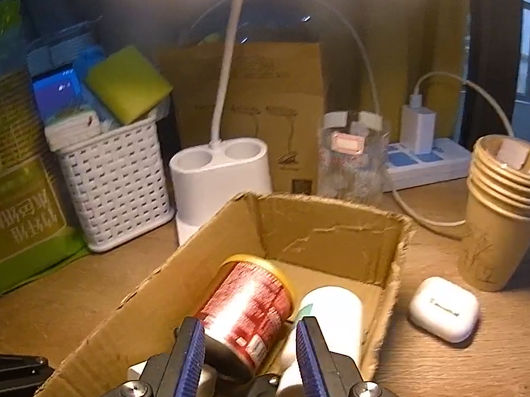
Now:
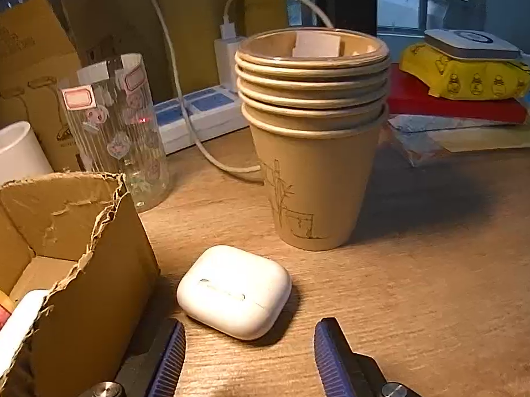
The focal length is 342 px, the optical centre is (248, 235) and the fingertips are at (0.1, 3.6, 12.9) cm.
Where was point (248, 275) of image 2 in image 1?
[460, 301]
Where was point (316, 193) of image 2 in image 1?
[502, 253]
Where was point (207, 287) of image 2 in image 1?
[435, 304]
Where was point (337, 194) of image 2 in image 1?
[512, 256]
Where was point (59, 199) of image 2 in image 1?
[329, 220]
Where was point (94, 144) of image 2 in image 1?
[347, 181]
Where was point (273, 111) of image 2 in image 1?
[495, 196]
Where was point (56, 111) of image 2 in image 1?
[286, 139]
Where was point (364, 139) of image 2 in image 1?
out of view
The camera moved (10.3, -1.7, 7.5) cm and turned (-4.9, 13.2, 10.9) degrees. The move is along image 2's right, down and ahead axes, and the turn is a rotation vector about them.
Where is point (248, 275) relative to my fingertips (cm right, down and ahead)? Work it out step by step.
Match in image 1: (460, 301)
Lens distortion: too large to triangulate
Depth ≈ 16.3 cm
Right of the camera = (x - centre x) · depth / focal length = (248 - 248) · 16.3 / 342 = 0.0 cm
Down from the camera = (y - centre y) · depth / focal length = (275 - 235) · 16.3 / 342 = 1.9 cm
Offset = (right, down, depth) - fingertips = (0.0, 1.9, 16.3) - (0.1, 3.6, 12.9) = (-0.1, -1.7, 3.4) cm
Between the fingers? no
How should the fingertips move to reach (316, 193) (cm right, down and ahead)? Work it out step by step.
Match in image 1: (502, 253)
Lens distortion: too large to triangulate
Depth ≈ 16.4 cm
Right of the camera = (x - centre x) · depth / focal length = (316 - 248) · 16.4 / 342 = 3.3 cm
Down from the camera = (y - centre y) · depth / focal length = (193 - 235) · 16.4 / 342 = -2.0 cm
Offset = (right, down, depth) - fingertips = (3.3, -2.0, 16.4) - (0.1, 3.6, 12.9) = (3.2, -5.6, 3.5) cm
Between the fingers? no
